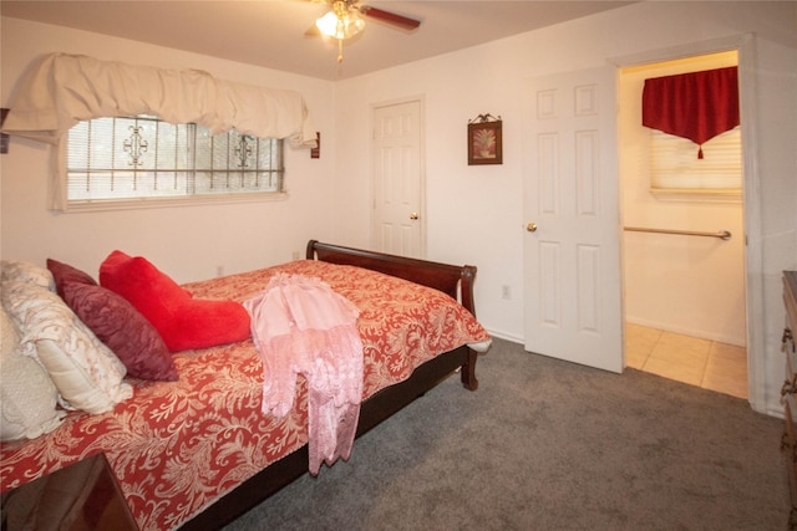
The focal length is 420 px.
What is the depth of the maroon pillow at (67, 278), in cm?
175.7
